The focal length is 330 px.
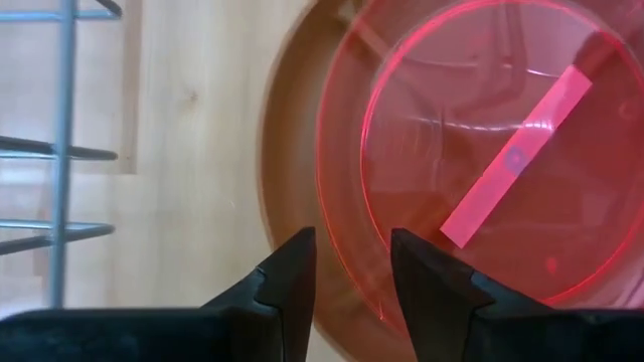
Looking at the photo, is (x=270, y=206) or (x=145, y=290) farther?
(x=145, y=290)

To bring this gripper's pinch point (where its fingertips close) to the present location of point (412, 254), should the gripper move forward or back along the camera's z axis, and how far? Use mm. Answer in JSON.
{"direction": "back", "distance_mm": 25}

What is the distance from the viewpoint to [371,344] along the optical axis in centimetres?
11.8

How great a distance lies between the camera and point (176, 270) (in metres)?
0.190

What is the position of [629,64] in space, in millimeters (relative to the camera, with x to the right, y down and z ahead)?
(118, -47, 126)

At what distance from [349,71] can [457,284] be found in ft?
0.302

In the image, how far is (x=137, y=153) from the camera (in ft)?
0.636

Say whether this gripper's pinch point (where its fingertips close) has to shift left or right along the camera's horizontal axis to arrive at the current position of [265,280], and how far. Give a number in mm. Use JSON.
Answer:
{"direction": "left", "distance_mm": 23}

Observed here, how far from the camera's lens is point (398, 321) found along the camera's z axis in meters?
0.121

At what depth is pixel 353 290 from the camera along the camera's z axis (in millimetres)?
121

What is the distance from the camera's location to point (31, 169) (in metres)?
0.201

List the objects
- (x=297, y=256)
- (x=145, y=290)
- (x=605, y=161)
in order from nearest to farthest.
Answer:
(x=297, y=256)
(x=605, y=161)
(x=145, y=290)

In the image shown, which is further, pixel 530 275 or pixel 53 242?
pixel 53 242

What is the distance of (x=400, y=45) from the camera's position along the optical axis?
0.129 m

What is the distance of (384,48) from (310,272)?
93mm

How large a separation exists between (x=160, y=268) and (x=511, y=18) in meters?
0.216

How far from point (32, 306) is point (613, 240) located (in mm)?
307

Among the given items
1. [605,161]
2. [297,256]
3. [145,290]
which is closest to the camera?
[297,256]

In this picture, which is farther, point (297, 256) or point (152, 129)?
point (152, 129)

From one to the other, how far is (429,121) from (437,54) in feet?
0.088

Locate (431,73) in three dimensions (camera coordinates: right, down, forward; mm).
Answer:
(42, -44, 130)

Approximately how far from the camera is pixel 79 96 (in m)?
0.199

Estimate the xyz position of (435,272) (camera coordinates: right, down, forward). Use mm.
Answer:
(25, 20, 73)

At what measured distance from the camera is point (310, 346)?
0.181m

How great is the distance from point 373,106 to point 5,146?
9.13 inches

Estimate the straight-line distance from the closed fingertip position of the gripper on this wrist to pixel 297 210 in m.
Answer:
0.029

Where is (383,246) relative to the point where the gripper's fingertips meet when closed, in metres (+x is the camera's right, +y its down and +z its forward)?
(0.013, 0.005, 0.016)
